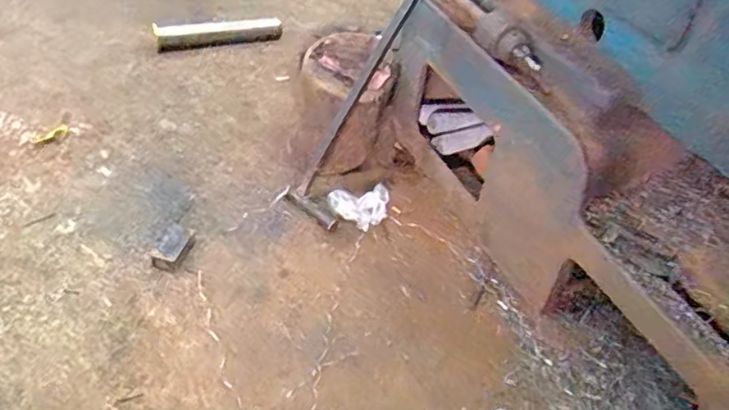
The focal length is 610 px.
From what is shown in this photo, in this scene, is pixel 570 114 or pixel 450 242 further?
pixel 450 242

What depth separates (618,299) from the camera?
1.10m

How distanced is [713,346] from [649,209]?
0.27 m

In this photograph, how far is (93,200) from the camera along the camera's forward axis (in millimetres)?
1408

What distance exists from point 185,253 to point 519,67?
794 mm

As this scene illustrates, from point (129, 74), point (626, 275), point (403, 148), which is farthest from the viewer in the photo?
point (129, 74)

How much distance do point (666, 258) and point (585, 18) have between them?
48.8cm

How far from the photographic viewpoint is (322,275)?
1314mm

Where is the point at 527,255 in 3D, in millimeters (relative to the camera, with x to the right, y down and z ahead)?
(340, 105, 1285)

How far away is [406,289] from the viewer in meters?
1.32

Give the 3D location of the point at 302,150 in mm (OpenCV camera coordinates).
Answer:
(-149, -132, 1492)

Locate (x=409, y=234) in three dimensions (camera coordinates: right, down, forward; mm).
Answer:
(104, 67, 1423)

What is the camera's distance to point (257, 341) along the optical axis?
3.908ft

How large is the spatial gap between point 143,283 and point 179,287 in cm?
7.2

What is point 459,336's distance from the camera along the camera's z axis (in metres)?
1.24

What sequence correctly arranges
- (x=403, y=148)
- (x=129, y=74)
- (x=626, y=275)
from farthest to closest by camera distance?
(x=129, y=74), (x=403, y=148), (x=626, y=275)

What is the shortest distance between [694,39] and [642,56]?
0.10 m

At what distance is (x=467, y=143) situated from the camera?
1.46 meters

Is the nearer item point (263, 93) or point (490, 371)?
point (490, 371)

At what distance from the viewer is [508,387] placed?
3.807 feet

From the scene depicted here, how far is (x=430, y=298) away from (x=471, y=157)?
1.196ft

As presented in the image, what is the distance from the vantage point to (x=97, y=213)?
1.38m

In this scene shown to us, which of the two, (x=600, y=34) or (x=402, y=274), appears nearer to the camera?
(x=600, y=34)
